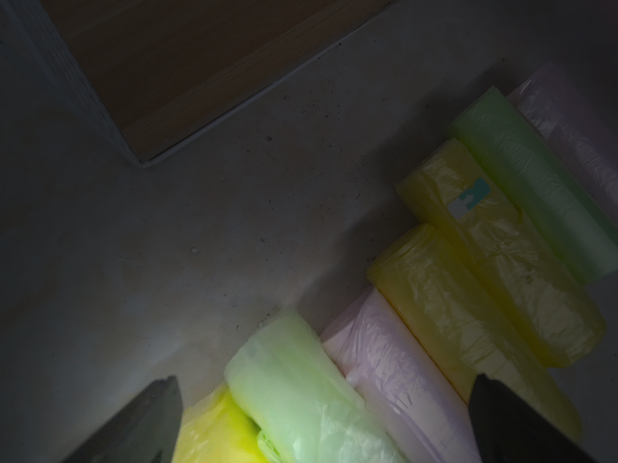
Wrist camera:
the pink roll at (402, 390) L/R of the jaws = right
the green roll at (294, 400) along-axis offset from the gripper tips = 3.6cm
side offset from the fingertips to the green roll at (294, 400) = left 1.1cm
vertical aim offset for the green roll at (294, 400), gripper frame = down 5.7cm
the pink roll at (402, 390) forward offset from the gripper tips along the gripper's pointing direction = 4.9cm
